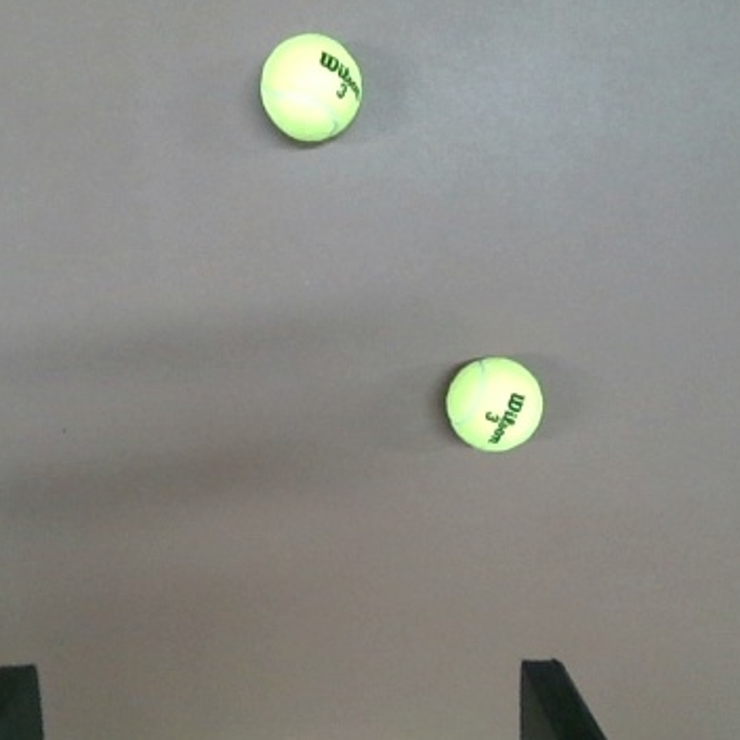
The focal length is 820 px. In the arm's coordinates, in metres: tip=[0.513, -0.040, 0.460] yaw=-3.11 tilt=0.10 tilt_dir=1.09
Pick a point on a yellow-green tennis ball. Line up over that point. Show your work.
Yellow-green tennis ball: at (310, 80)
Spot straight below the gripper: (345, 332)
Offset right in the image ≈ -0.019 m
Offset up in the image ≈ 0.173 m
Image right, in the arm's axes = (cos(yaw), sin(yaw)) = (cos(-3.11), sin(-3.11)) = (-1.000, -0.032)
Image up, in the arm's axes = (-sin(yaw), cos(yaw)) = (0.032, -1.000)
Move = offset right * image right + offset up * image up = -0.019 * (-1.000, -0.032) + 0.173 * (0.032, -1.000) = (0.025, -0.172) m
Target = tip + move = (0.513, -0.040) + (0.025, -0.172) = (0.538, -0.212) m
Length of the move = sqrt(0.025^2 + (-0.172)^2) = 0.174 m
Lined up before the move (within 0.02 m)? 0.174 >= 0.02, so no
